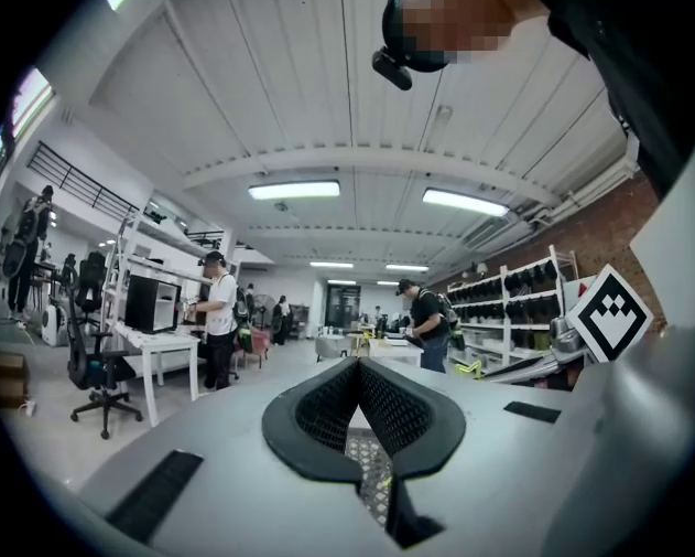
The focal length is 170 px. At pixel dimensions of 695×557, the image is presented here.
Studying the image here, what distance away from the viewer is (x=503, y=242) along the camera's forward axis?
2584mm

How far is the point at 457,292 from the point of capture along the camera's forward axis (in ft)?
11.633

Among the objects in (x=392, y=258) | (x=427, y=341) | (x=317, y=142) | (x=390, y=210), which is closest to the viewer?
(x=317, y=142)

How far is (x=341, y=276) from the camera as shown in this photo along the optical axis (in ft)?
16.024

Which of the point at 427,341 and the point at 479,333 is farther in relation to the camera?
the point at 479,333

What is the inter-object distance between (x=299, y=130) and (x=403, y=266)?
3.894 meters

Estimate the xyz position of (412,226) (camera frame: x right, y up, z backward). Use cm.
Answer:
(128.2, 102.6, -307.0)

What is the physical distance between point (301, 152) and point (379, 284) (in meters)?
4.061

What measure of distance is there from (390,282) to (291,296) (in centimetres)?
304.1

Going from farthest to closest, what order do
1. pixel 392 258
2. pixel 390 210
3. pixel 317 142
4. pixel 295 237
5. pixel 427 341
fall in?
1. pixel 392 258
2. pixel 295 237
3. pixel 390 210
4. pixel 427 341
5. pixel 317 142

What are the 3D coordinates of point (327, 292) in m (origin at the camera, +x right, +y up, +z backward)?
(-0.618, -0.448, -5.153)

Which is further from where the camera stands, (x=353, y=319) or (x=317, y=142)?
(x=353, y=319)

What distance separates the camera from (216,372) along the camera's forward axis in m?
1.439

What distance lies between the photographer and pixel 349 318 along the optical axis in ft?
16.259

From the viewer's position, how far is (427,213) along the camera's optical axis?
258.2 cm

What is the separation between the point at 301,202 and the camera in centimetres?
258.2

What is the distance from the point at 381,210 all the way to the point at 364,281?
8.364ft

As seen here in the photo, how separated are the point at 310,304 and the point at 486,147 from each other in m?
4.991

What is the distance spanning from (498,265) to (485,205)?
6.712 ft

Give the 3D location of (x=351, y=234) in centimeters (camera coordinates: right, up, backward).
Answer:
(9.1, 93.1, -342.9)

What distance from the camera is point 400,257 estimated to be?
4.607 m

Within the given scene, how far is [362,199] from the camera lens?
2.424 metres

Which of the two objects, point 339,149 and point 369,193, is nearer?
point 339,149
